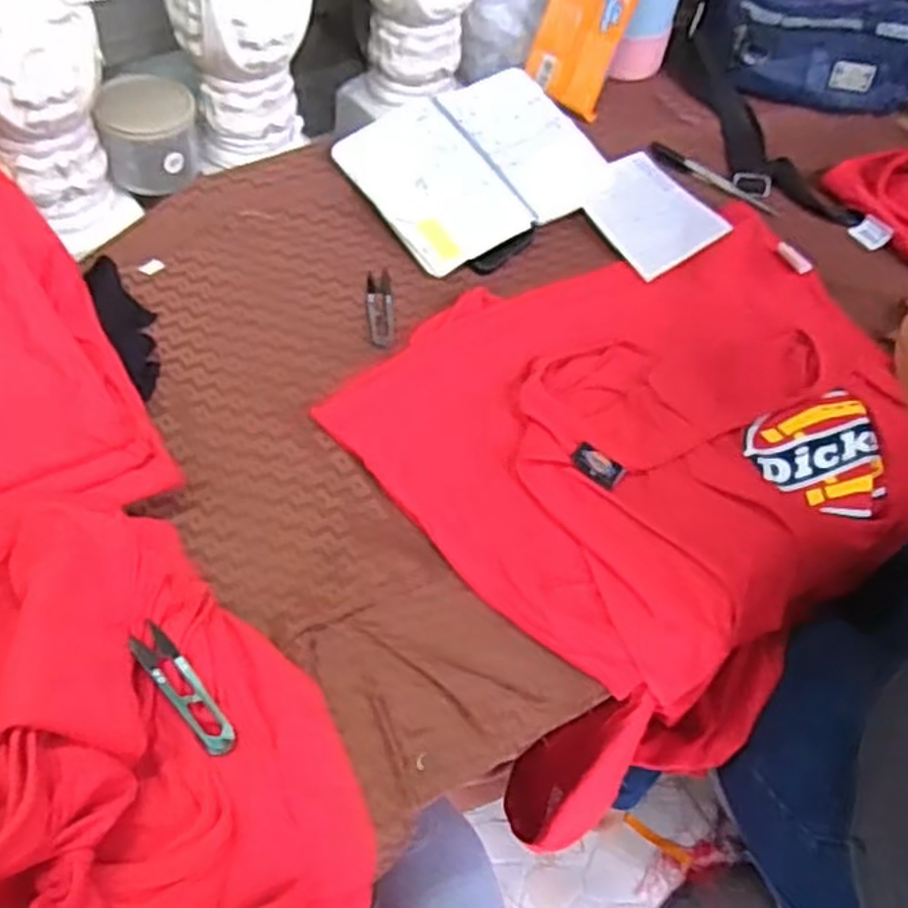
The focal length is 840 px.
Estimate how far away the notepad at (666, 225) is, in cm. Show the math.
Edges: (606, 166), (697, 254)
Actual size ≈ 12.9 cm
Size in pixels = √((697 − 606)² + (254 − 166)²) = 127 px
Distance from the camera = focal length × actual size ÷ size in pixels = 840 × 12.9 ÷ 127 = 85.3 cm
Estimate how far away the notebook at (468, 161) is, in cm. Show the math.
Edges: (379, 217), (573, 120)
Actual size ≈ 21.8 cm
Size in pixels = √((573 − 379)² + (217 − 120)²) = 217 px
Distance from the camera = focal length × actual size ÷ size in pixels = 840 × 21.8 ÷ 217 = 84.4 cm
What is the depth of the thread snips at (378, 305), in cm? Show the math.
Edges: (377, 272), (383, 349)
Actual size ≈ 7.1 cm
Size in pixels = √((383 − 377)² + (349 − 272)²) = 77 px
Distance from the camera = focal length × actual size ÷ size in pixels = 840 × 7.1 ÷ 77 = 77.5 cm
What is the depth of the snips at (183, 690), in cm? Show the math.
Edges: (142, 635), (232, 752)
Actual size ≈ 9.2 cm
Size in pixels = √((232 − 142)² + (752 − 635)²) = 148 px
Distance from the camera = focal length × actual size ÷ size in pixels = 840 × 9.2 ÷ 148 = 52.2 cm
